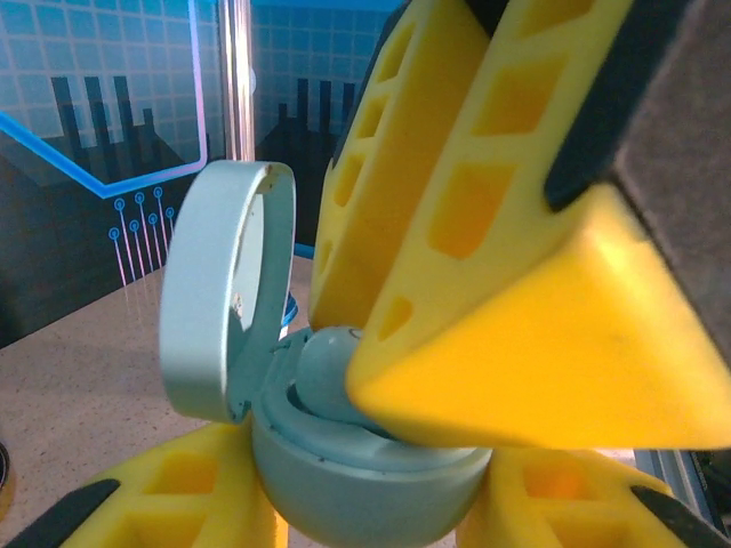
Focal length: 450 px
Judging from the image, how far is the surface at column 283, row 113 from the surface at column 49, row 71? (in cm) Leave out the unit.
36.1

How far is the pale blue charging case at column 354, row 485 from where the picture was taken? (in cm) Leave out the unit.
5.6

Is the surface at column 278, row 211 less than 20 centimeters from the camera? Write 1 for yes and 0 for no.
1

